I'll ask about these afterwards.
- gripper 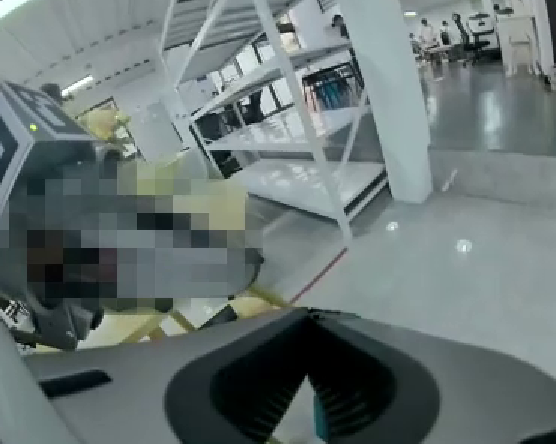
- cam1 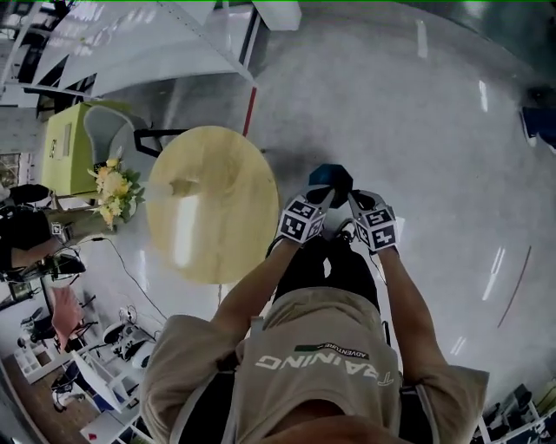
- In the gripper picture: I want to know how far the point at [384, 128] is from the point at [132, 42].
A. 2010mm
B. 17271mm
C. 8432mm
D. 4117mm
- D
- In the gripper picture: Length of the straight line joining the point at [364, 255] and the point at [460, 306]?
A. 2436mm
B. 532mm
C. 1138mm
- B
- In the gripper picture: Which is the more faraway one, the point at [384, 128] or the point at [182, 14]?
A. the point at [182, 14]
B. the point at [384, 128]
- A
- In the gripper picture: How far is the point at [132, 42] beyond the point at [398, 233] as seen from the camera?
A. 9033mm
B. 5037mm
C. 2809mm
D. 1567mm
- D
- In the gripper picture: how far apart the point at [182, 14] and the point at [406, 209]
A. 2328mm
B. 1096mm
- A
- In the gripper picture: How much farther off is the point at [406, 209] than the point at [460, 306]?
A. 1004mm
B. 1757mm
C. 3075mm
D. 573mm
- D
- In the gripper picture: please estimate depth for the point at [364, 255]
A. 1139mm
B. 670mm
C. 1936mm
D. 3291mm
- A
